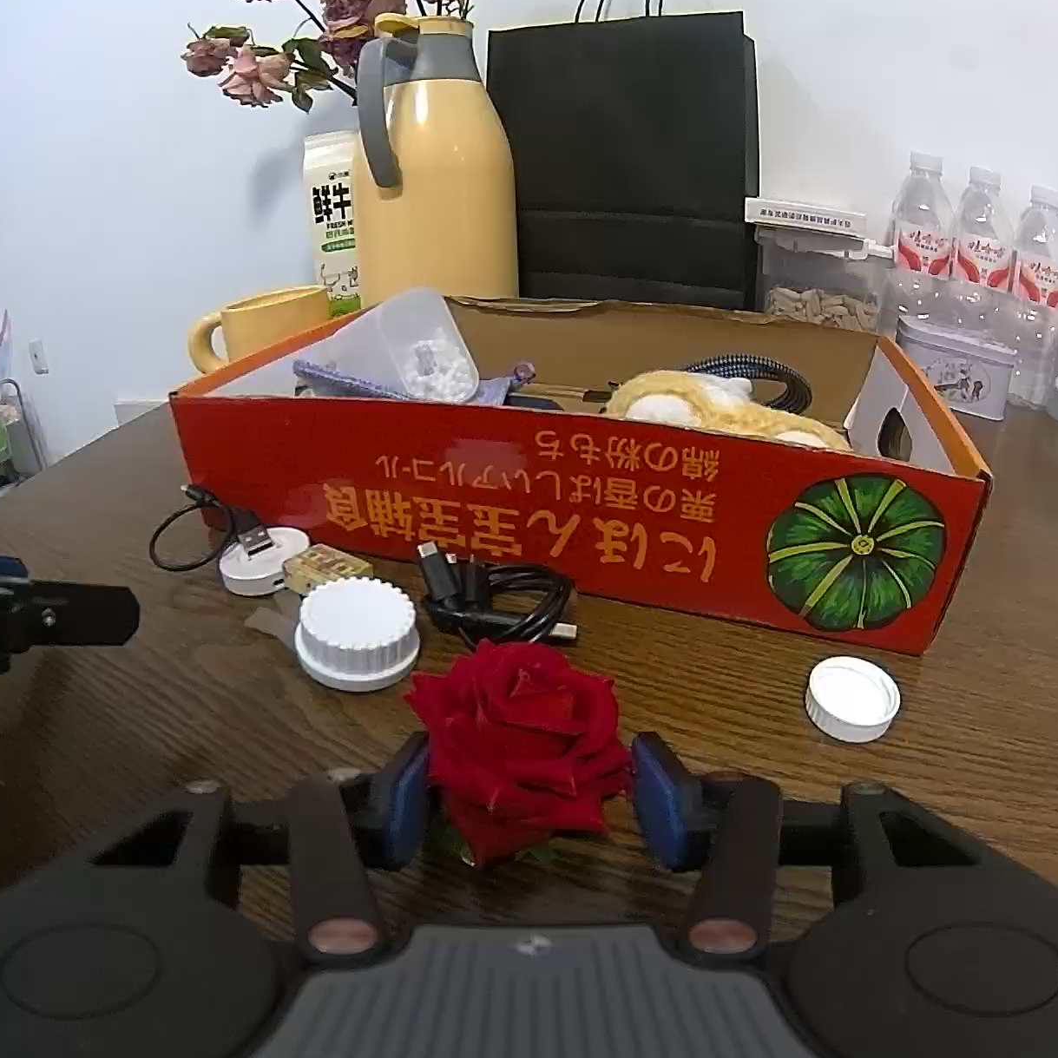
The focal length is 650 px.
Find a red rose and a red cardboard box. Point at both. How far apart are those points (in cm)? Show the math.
Red rose: at (521, 732), depth ≈ 12.9 cm
Red cardboard box: at (535, 505), depth ≈ 21.9 cm
Offset across the image ≈ 5.9 cm
Depth offset = 21.9 - 12.9 = 9.0 cm
Total distance = sqrt(offset across the image^2 + depth offset^2) = sqrt(5.9^2 + 9.0^2) = 10.8 cm
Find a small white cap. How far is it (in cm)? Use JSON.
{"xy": [852, 699], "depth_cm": 17.4}
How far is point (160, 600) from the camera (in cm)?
24.3
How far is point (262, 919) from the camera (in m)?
0.133
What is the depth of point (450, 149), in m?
0.404
